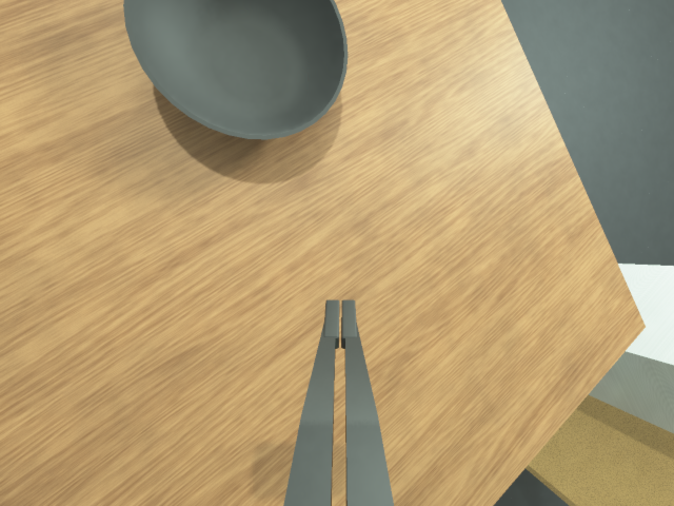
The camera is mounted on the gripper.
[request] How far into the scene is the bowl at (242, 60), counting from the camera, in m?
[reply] Estimated at 0.203 m.
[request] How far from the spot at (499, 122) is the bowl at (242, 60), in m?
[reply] About 0.266 m.
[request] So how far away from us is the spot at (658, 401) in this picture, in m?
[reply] That's 0.680 m.
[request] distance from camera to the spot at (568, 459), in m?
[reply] Roughly 0.924 m.
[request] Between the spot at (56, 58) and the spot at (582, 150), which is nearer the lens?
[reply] The spot at (56, 58) is closer to the camera.
